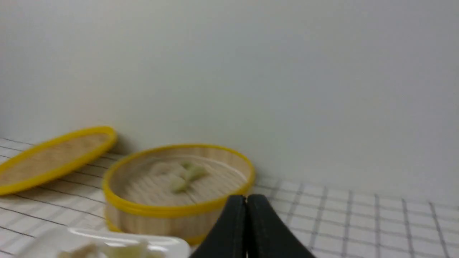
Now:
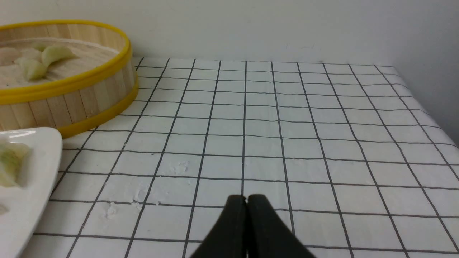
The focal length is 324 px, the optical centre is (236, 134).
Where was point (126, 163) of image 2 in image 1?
out of view
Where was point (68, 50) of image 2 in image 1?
[204, 169]
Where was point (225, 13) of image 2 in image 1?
[336, 150]
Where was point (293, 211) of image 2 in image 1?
out of view
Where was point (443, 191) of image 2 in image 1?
out of view
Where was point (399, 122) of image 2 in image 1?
out of view
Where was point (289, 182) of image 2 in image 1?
out of view
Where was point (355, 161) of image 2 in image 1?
out of view
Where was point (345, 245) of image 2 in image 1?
out of view
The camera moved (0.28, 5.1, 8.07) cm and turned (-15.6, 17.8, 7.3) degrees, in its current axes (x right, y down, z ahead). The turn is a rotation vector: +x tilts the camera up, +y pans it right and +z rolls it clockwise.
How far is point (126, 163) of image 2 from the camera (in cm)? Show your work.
Same point in image 1: out of view, so can't triangulate
Depth ≈ 37.0 cm
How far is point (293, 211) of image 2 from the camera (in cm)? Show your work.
Same point in image 1: out of view, so can't triangulate
Depth ≈ 32.0 cm
